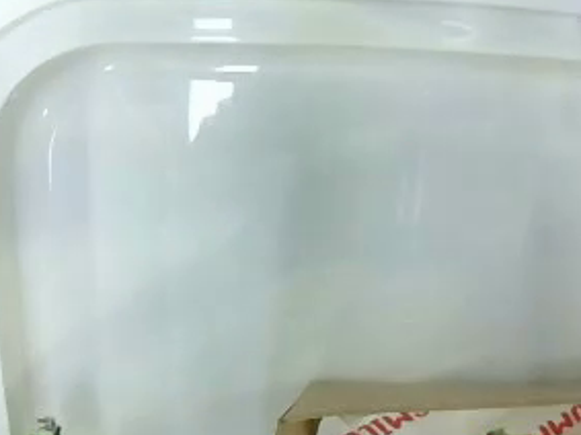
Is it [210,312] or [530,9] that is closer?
[530,9]

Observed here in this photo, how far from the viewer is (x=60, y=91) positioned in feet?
0.457

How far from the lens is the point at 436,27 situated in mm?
129

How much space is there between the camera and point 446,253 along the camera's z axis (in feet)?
0.513

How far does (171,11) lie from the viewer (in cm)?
12.6

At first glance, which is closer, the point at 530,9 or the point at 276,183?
the point at 530,9

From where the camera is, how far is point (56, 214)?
0.486 feet

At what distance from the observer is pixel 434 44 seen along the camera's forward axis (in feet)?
0.427

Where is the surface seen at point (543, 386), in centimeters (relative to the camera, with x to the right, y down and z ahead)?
(6.0, 4.0, 16.7)

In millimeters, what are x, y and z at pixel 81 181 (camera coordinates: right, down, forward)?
(-42, -7, 147)

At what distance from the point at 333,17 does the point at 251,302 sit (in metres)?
0.063

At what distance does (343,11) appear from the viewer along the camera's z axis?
0.416ft

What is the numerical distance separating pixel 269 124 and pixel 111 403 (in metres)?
0.073

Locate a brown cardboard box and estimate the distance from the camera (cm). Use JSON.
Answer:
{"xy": [540, 397], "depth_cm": 16.4}

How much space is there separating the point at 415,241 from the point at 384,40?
45 mm

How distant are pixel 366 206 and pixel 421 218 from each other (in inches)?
0.48

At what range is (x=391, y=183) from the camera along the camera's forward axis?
0.151 metres
